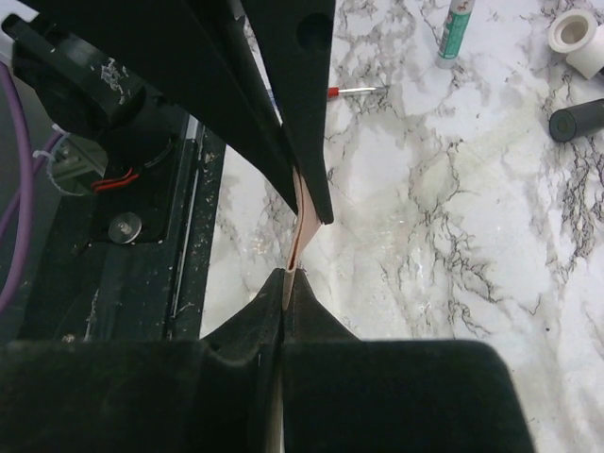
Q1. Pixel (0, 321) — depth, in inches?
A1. 12.1 inches

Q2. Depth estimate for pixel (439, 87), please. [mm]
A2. 360 millimeters

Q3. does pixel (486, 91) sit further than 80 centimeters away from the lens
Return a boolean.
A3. false

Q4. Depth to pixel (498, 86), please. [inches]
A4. 13.9 inches

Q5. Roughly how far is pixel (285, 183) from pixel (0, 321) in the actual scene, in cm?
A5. 32.7 centimeters

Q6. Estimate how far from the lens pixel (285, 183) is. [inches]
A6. 4.6 inches

